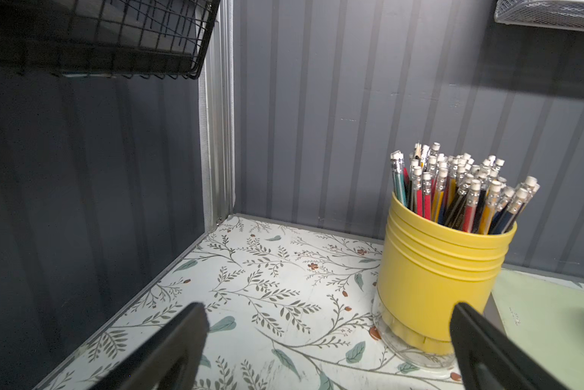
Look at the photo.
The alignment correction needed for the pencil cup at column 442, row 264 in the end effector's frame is 9.9 cm right and 7.9 cm down.
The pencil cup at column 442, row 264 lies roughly 16.0 cm from the fingertips.
